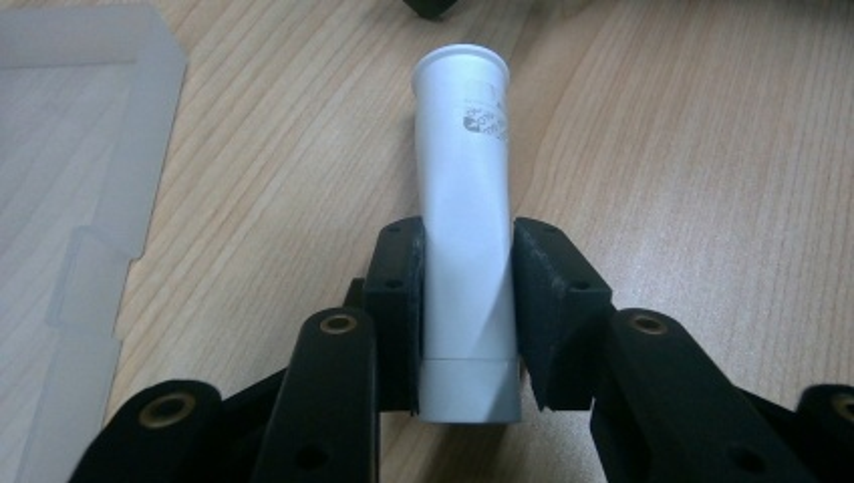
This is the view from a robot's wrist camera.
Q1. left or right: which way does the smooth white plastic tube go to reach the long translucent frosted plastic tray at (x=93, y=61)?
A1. Left

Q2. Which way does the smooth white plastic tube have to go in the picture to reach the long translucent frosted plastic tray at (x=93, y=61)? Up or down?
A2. Up

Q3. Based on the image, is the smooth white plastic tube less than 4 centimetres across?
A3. Yes

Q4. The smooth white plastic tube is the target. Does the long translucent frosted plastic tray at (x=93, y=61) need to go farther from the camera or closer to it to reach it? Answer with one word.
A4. Closer

